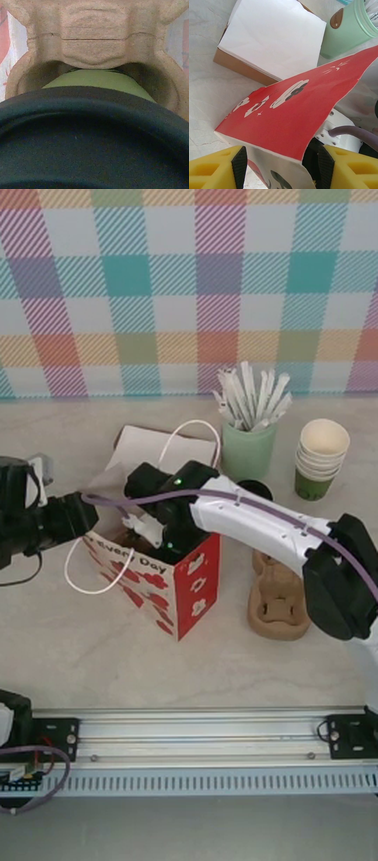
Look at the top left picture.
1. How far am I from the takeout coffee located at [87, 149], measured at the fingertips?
approximately 0.05 metres
